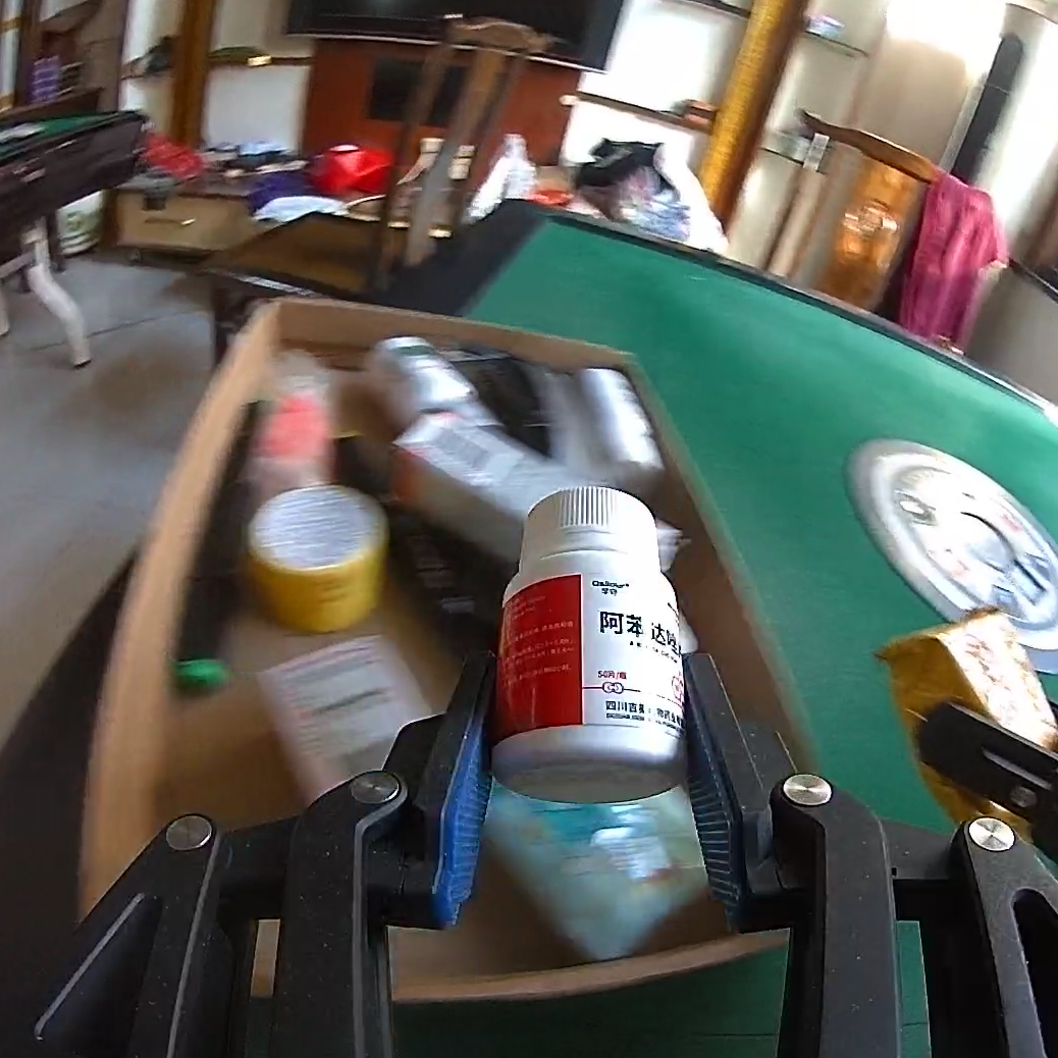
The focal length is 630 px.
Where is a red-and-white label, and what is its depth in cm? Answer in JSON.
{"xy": [590, 651], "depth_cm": 9.7}
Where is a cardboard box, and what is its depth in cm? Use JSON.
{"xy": [165, 757], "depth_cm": 14.8}
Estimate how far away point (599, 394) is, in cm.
31.6
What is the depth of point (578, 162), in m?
2.029
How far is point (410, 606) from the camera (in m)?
0.214
